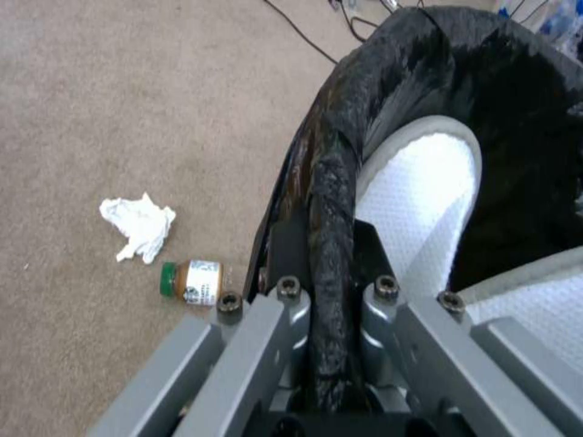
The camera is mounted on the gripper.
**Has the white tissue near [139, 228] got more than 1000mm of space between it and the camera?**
Nope

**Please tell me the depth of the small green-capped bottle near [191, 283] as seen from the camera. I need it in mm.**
Roughly 448mm

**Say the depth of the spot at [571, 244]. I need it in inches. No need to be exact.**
Roughly 7in

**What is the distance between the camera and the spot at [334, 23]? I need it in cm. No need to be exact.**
Roughly 120cm

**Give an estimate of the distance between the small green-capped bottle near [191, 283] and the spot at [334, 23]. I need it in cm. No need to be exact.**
Roughly 105cm

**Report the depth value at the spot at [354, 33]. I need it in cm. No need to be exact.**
Roughly 120cm

